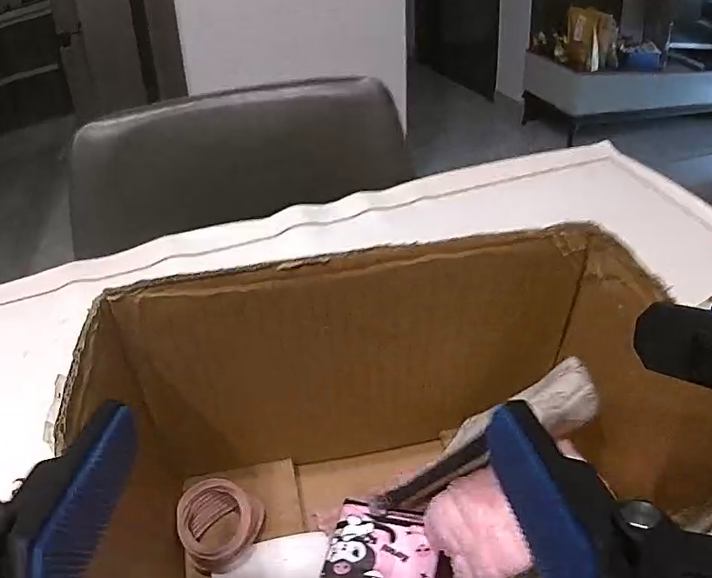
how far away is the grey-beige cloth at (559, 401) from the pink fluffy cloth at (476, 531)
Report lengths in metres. ~0.064 metres
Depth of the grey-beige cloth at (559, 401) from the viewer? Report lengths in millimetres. ~211 millimetres
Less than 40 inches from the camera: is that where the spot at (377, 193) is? yes
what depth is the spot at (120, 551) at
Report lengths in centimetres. ~16.3 centimetres
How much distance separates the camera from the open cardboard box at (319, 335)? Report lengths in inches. ~9.2 inches
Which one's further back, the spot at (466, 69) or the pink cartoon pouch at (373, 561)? the spot at (466, 69)
